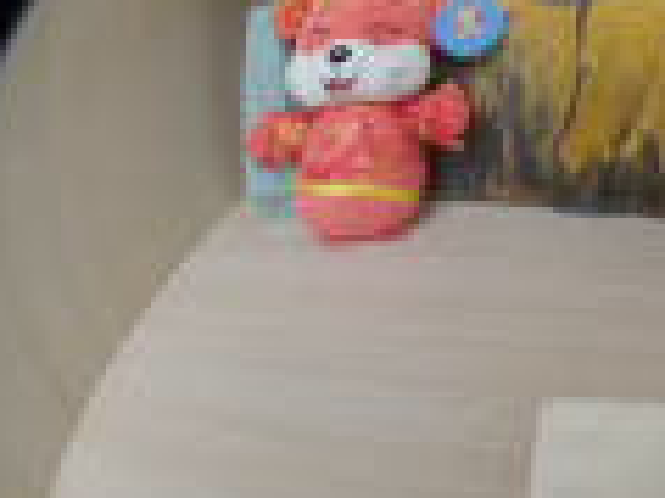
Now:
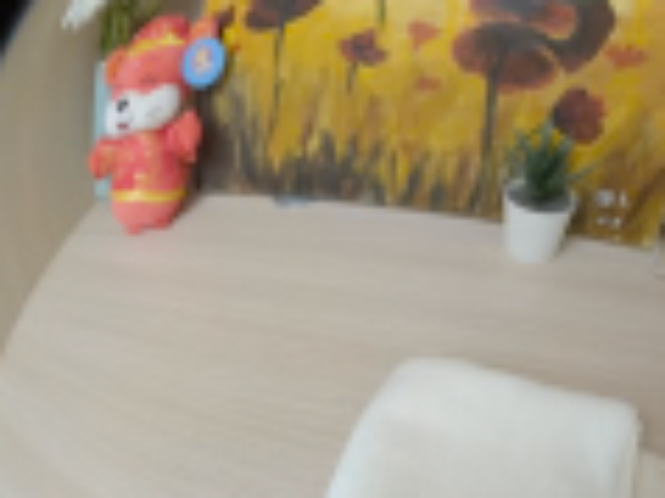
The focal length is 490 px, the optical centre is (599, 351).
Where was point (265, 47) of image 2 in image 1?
[559, 23]
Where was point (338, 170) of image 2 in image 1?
[660, 180]
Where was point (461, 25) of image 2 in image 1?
out of view
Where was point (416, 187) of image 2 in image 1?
out of view
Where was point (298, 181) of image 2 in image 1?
[603, 191]
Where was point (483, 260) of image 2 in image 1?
out of view
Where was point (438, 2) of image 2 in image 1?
out of view
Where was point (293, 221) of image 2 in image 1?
[611, 236]
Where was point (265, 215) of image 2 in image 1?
[564, 228]
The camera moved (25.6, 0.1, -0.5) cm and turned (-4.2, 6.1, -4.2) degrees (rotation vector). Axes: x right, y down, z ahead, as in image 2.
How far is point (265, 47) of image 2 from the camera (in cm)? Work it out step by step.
Match in image 1: (559, 23)
Lens distortion: too large to triangulate
Depth ≈ 28.8 cm
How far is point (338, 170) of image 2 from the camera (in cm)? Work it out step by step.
Match in image 1: (660, 180)
Lens distortion: too large to triangulate
Depth ≈ 37.7 cm
